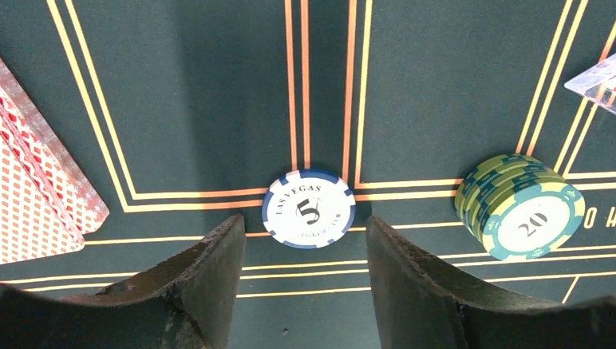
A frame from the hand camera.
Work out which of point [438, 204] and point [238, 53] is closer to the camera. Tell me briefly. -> Point [238, 53] is closer to the camera.
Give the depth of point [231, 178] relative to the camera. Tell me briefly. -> It's roughly 5.5in from the lens.
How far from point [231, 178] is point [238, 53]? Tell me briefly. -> Just about 1.9in.
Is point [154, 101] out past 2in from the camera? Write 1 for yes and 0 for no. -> 1
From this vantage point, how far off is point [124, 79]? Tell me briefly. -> 4.6in.
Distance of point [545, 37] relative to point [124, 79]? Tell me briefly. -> Roughly 5.7in.
